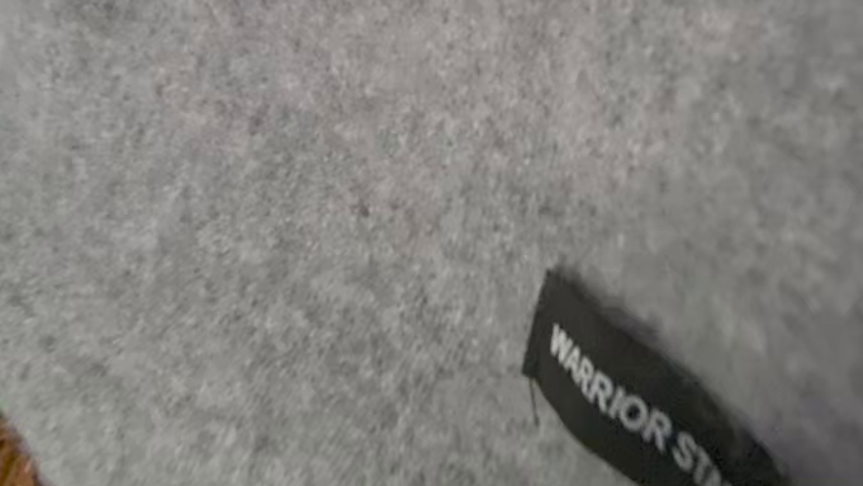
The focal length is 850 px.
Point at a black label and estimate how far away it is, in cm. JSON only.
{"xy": [625, 397], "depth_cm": 12.5}
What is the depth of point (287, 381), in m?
0.17
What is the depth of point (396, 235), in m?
0.17
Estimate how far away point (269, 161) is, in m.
0.19
